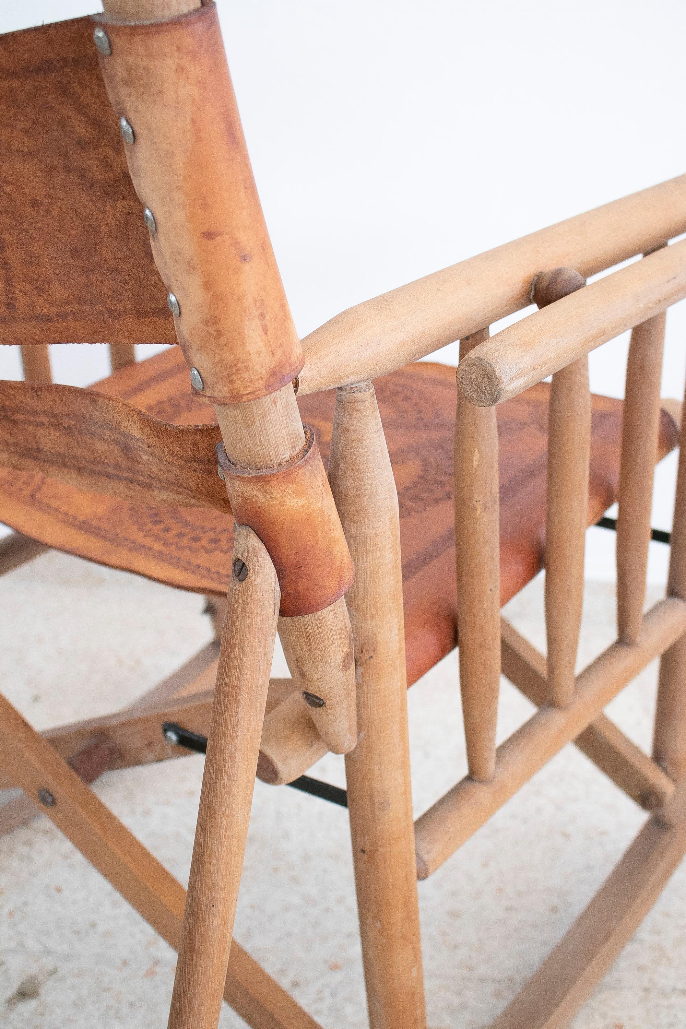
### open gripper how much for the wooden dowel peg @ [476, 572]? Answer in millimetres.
20 mm

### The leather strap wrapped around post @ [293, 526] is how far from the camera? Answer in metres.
0.626 m

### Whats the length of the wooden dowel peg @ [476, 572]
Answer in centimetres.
22.6 cm

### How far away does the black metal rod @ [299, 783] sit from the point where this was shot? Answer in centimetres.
79.7 cm

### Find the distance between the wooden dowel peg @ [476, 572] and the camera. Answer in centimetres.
76.1 cm

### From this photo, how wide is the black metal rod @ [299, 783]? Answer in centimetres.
0.9 cm

